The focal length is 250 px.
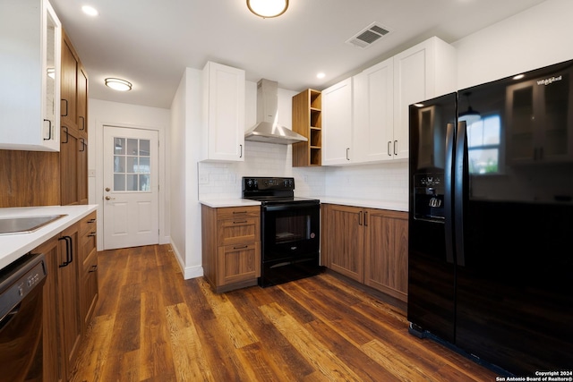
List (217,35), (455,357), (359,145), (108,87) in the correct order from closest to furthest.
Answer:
1. (455,357)
2. (217,35)
3. (359,145)
4. (108,87)

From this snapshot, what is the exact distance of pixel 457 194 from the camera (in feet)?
5.16

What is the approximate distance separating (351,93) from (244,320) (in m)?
2.62

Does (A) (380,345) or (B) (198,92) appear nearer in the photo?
(A) (380,345)

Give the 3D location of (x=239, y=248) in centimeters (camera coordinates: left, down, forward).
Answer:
(49, 60, 268)

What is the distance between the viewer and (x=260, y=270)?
9.13 ft

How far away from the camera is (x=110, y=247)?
13.9 feet

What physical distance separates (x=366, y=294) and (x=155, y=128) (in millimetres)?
4296

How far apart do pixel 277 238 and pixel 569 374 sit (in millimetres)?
2219

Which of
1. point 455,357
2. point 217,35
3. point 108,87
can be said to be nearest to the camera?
point 455,357

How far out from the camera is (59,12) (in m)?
2.01

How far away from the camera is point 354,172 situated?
3.44m

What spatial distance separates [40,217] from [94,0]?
160cm

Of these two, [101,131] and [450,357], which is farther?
[101,131]

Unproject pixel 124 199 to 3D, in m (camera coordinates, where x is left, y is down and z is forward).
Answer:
(2.76, 0.15, 4.33)

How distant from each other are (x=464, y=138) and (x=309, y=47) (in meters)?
1.72

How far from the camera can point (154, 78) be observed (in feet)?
10.8

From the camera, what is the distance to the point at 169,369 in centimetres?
155

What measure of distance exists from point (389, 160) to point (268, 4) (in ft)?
5.68

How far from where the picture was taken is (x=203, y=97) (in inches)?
113

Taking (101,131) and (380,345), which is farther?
(101,131)

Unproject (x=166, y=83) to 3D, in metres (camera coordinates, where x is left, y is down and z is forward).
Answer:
(1.64, -1.47, 3.49)

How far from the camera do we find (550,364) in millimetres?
1282
